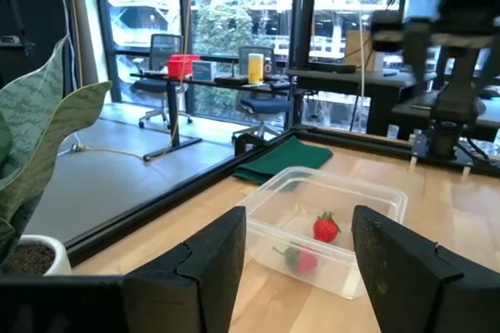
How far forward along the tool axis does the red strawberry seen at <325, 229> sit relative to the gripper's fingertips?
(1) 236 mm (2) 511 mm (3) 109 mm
(1)
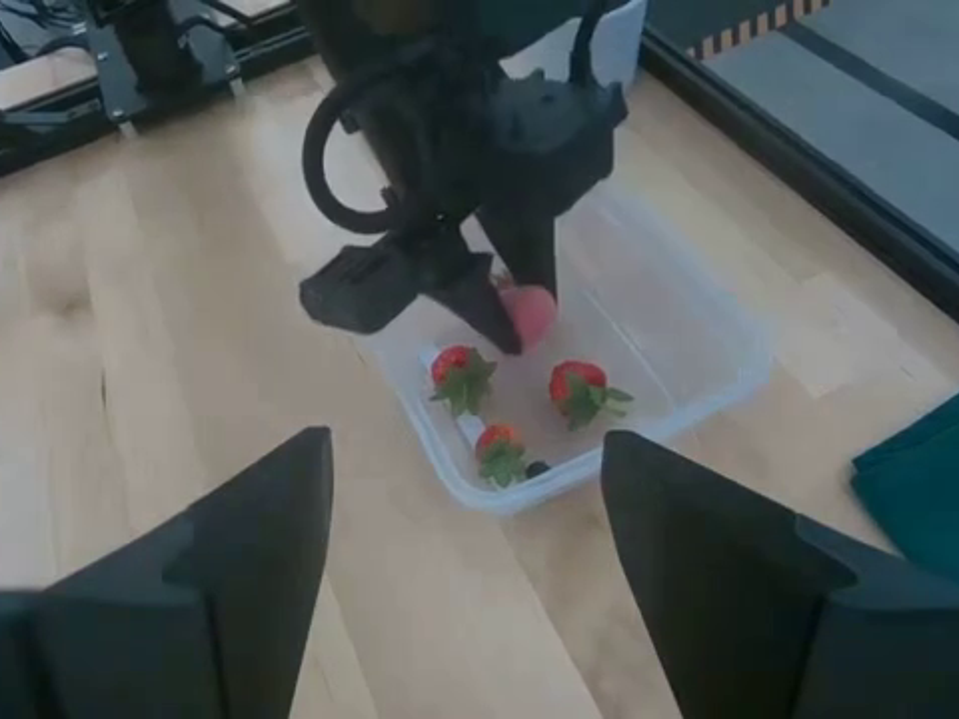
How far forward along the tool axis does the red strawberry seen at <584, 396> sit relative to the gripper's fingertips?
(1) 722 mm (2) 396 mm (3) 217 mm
(3)
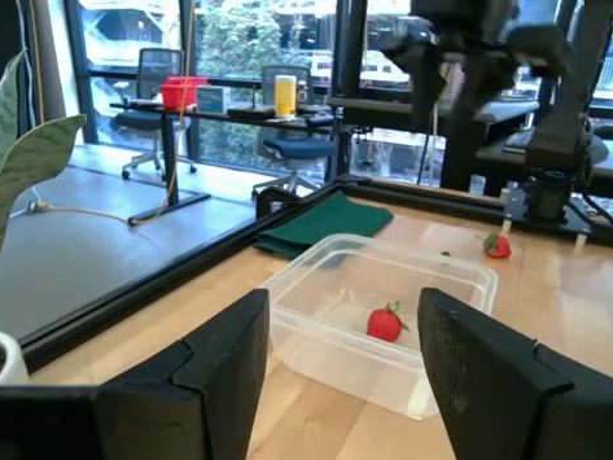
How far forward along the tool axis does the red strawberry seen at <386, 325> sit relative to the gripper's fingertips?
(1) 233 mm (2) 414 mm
(1)
